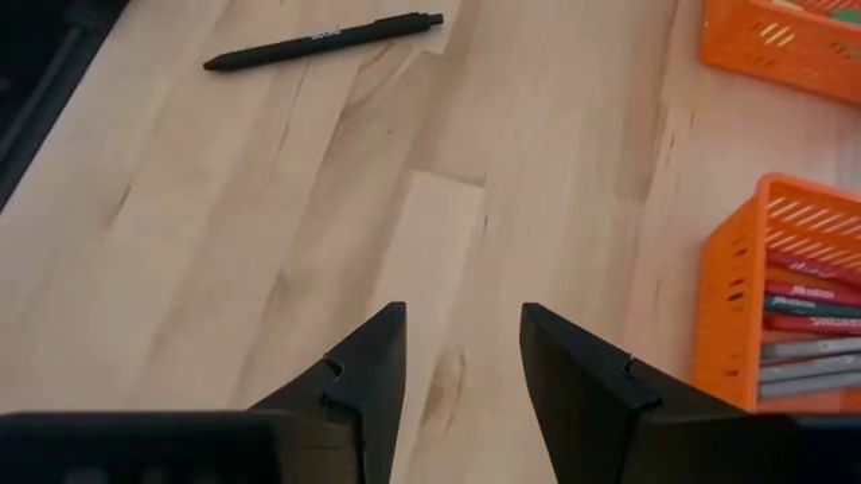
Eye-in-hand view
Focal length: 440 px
Would the fingertips undershoot the level of the pen @ (408, 24) were the gripper moved 300 millimetres forward along its axis?
Answer:
Nope
In which horizontal direction in the image must the orange slotted plastic bin @ (782, 45) be moved to line up with the gripper?
Answer:
left
In which horizontal direction in the image should the gripper be moved to increase its clearance from the pen @ (408, 24)?
Answer:
right
Would moving the gripper ahead by 300 millimetres carry its fingertips past the orange slotted plastic bin @ (782, 45)?
Answer:
Yep
